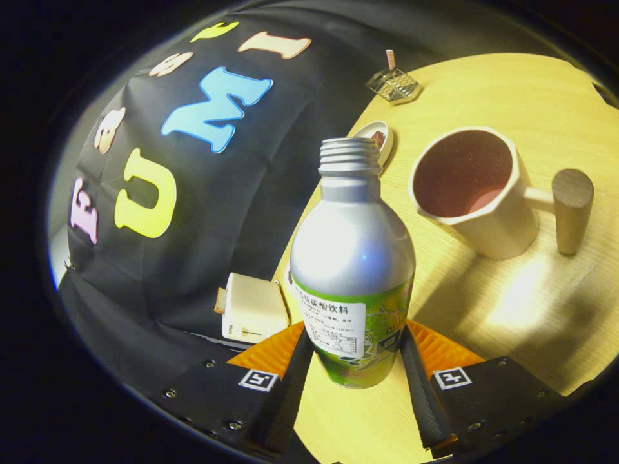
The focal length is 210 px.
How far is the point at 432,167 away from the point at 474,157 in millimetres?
41

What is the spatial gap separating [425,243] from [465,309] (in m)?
0.103

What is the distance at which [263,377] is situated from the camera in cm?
7.0

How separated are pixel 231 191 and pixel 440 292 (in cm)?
65.7

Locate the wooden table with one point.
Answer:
(582, 270)

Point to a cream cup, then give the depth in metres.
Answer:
[473,191], 0.152 metres

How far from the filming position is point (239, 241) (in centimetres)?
70.9

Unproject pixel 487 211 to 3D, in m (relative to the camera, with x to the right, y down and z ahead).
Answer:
(0.088, -0.014, 0.078)

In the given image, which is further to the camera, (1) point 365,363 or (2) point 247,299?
(2) point 247,299

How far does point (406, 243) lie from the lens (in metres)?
0.086

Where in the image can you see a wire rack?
(394, 84)

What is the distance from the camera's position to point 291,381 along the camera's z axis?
7.7 centimetres

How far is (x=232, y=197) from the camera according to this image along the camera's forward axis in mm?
662

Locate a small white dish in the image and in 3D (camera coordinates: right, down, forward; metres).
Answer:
(387,149), at (0.130, -0.172, 0.331)

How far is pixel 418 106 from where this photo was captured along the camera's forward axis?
0.329 metres

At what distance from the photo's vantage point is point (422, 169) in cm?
13.7

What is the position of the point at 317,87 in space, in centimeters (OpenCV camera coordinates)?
(-1.3, -60.9, 60.4)

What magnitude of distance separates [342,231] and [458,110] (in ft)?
1.177

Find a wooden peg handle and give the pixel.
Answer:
(571, 209)

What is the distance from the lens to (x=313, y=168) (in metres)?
0.699

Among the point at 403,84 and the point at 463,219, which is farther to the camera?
the point at 403,84

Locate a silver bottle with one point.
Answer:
(351, 257)

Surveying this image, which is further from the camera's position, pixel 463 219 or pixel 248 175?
pixel 248 175
